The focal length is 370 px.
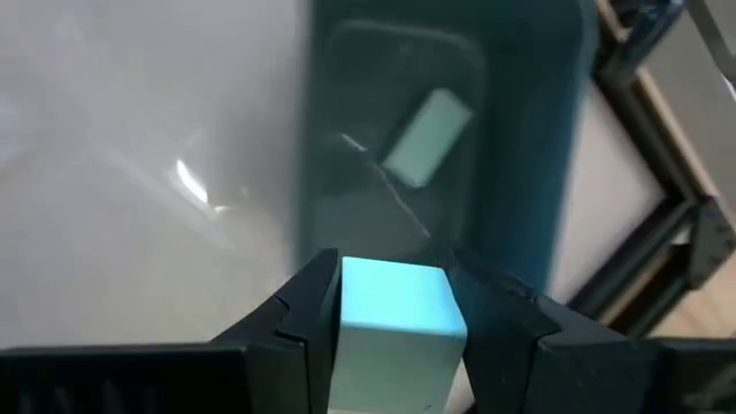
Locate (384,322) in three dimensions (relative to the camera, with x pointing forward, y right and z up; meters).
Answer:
(0.082, 0.004, -0.026)

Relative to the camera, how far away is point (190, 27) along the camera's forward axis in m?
0.218

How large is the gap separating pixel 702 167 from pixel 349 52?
0.986 ft

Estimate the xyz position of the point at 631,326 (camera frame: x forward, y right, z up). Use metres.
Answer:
(0.305, 0.219, -0.101)

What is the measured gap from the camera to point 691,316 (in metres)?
0.340

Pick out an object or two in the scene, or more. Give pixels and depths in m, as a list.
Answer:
- pale teal rectangular block [397,313]: 0.085 m

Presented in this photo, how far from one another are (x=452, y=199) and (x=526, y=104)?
0.258 ft

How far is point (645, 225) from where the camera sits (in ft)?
1.019

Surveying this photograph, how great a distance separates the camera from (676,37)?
28.5 centimetres

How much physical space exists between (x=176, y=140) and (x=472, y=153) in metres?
0.193

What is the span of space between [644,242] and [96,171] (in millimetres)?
402

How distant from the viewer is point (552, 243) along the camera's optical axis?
0.207 metres

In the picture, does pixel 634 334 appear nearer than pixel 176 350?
No

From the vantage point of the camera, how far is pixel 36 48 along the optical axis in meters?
0.202

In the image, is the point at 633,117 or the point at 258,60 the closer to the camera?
the point at 258,60

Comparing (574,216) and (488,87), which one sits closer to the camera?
(488,87)

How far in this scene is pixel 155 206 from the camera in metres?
0.228

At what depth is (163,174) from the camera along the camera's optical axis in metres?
0.226
